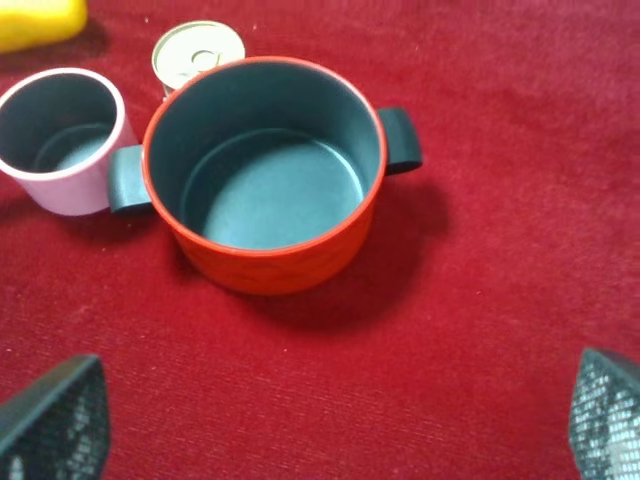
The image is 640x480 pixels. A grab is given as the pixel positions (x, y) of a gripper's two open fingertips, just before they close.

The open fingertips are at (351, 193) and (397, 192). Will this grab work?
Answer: Yes

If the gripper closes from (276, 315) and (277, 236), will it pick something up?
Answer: Yes

